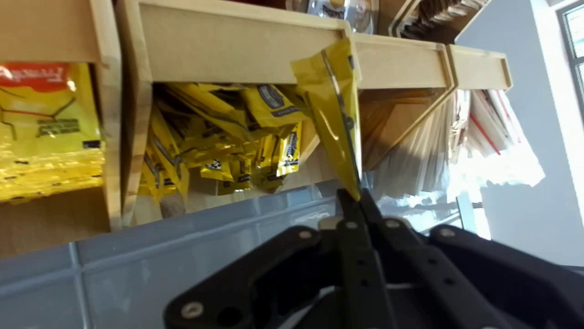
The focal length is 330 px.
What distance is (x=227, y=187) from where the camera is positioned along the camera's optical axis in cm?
32.2

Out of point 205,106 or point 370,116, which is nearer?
point 205,106

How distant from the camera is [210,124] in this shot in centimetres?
20.7

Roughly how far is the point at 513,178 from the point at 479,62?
161 millimetres

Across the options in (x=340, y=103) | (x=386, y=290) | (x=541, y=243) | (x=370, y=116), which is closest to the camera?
(x=386, y=290)

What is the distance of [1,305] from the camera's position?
10.60 inches

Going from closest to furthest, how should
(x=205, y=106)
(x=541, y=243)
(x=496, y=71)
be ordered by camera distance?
(x=205, y=106) < (x=496, y=71) < (x=541, y=243)

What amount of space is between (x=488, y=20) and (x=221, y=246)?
2.251m

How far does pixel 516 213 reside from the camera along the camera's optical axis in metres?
1.975

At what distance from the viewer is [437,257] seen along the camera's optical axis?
0.325 ft

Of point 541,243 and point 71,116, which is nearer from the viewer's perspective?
point 71,116

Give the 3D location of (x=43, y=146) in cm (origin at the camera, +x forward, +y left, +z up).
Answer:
(15.2, 11.4, 0.9)

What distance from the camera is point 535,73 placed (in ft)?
6.077

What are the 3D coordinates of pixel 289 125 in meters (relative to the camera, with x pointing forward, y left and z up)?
(0.189, 0.003, 0.023)

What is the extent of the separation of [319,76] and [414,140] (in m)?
0.320

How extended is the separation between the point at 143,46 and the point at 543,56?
7.391 ft

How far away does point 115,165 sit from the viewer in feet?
0.622

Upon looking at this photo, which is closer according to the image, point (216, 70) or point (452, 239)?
point (452, 239)

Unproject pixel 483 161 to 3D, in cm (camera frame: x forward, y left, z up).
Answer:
(45.7, -25.9, 0.7)

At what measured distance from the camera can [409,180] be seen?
451 mm

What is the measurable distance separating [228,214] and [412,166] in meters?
0.246

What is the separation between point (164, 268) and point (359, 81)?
267mm

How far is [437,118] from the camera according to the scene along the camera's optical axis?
41.3 centimetres
